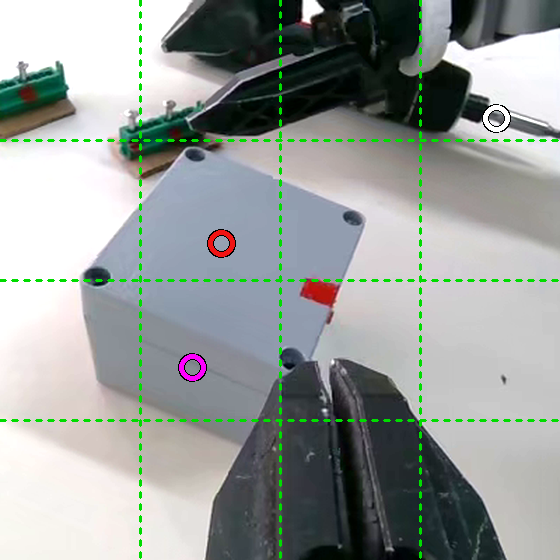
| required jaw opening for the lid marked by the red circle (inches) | 3 |
